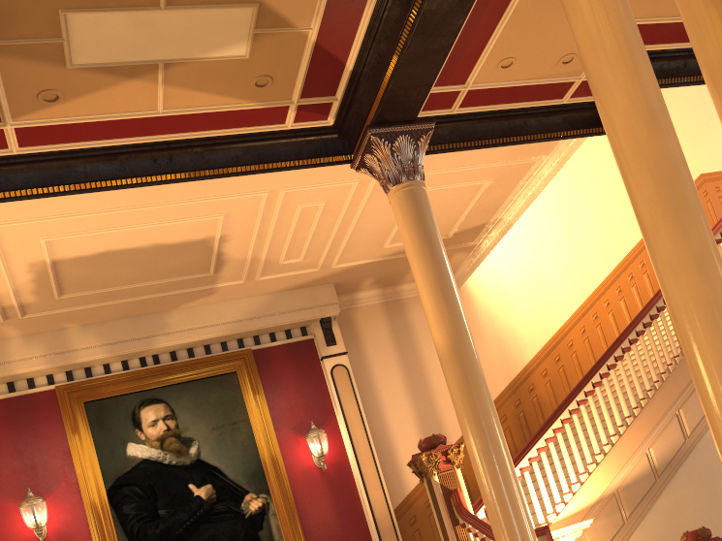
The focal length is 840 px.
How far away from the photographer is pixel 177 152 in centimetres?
793

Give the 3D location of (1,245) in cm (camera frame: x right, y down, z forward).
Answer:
(-350, -19, 897)

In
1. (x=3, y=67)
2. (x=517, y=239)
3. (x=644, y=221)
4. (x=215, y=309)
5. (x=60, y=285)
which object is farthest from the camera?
(x=517, y=239)

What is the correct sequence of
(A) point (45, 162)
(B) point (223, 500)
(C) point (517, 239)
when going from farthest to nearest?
(C) point (517, 239)
(B) point (223, 500)
(A) point (45, 162)

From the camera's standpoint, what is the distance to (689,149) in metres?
16.0

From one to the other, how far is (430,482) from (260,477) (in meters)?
3.82

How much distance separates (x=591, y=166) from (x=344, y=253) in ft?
19.4

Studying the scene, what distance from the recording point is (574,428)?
1181 centimetres

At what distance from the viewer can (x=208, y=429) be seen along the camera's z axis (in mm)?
11479

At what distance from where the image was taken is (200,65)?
7.06 m

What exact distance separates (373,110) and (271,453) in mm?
5508

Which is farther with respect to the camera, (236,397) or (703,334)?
(236,397)

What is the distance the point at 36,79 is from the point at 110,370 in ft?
18.5

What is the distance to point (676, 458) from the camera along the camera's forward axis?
29.5ft

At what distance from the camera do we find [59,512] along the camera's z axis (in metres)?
10.7

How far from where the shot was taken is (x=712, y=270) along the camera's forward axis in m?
4.31

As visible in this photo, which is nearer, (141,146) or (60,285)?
(141,146)

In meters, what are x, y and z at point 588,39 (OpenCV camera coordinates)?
(1.24, -1.26, 4.88)

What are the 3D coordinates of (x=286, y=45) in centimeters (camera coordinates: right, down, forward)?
(-58, -169, 711)

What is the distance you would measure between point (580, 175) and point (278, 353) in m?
6.43

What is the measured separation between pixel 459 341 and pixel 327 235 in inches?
151

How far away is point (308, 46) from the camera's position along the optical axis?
7160 millimetres

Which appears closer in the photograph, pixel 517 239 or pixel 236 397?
pixel 236 397
